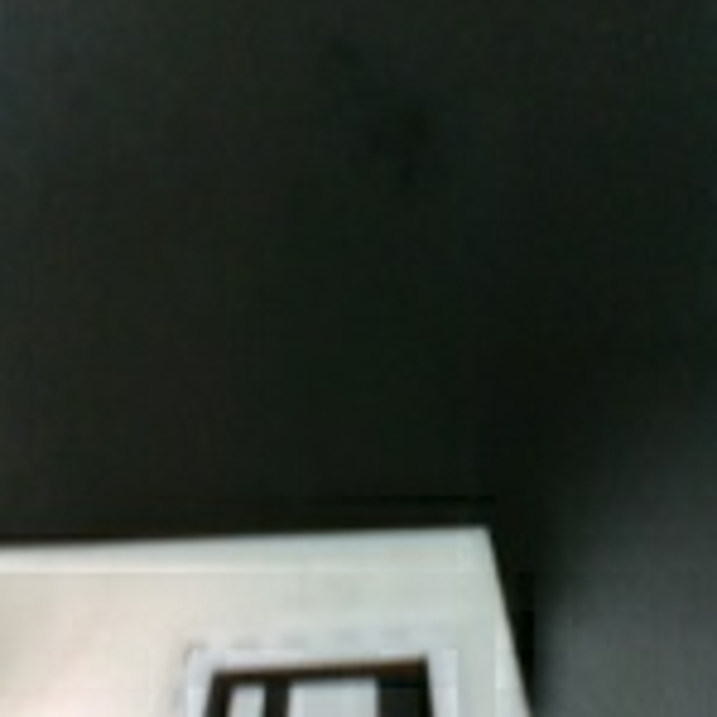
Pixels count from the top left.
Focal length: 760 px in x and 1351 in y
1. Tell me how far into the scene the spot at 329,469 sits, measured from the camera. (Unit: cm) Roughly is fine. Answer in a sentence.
From where the picture was taken, the spot at 329,469 is about 10 centimeters away.
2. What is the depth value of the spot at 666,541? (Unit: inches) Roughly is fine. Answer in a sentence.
The estimated depth of the spot at 666,541 from the camera is 4 inches.
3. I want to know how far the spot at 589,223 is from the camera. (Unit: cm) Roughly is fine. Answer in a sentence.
The camera is separated from the spot at 589,223 by 9 centimeters.
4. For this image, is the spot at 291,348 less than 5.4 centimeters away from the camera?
No
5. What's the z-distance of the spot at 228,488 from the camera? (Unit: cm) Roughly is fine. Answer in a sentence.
In camera coordinates, the spot at 228,488 has a depth of 10 centimeters.
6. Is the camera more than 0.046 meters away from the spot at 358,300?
Yes
